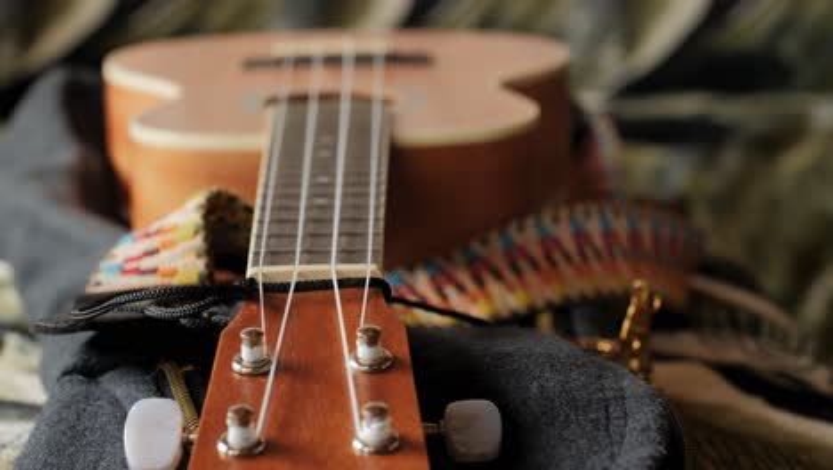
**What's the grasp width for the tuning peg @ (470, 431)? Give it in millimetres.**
15

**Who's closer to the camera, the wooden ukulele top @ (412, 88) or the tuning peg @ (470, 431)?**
tuning peg

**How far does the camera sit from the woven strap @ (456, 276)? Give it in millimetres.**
536

